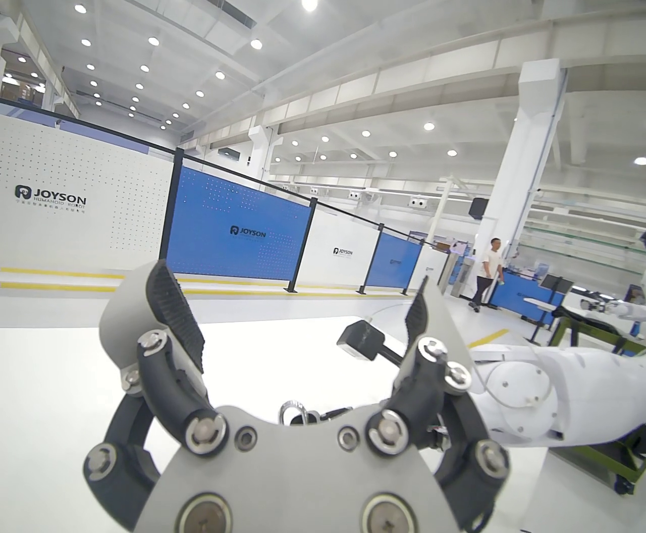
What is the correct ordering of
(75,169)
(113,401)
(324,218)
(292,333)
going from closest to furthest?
1. (113,401)
2. (292,333)
3. (75,169)
4. (324,218)

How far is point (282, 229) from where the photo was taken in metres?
2.678

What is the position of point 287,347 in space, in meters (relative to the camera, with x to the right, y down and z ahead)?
(-0.043, 0.184, 0.571)

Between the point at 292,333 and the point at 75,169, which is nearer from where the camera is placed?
the point at 292,333

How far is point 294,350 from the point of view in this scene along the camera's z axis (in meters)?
0.563

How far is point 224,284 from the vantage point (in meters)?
2.506

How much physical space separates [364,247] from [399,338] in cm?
158.1

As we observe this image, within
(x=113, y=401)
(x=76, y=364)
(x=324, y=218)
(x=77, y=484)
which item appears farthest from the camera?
(x=324, y=218)

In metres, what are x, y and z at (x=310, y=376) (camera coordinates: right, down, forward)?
(0.009, 0.217, 0.486)

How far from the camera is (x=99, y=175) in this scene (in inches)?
63.92

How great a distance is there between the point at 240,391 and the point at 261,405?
0.042 m

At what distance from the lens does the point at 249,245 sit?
2492mm

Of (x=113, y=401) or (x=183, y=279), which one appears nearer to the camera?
(x=113, y=401)

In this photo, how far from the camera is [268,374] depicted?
1.490ft

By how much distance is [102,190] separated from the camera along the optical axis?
1.660 metres

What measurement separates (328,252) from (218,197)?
5.228 feet

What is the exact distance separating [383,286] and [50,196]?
425.5 cm

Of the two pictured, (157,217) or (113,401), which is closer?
(113,401)

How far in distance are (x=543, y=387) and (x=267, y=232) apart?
249.0 cm

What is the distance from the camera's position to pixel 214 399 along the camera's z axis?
14.23 inches

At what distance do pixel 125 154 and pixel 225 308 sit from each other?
53.69 inches

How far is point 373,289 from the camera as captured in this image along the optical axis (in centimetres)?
423.2

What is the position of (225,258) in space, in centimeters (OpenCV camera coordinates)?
(-79.0, -10.4, 237.5)
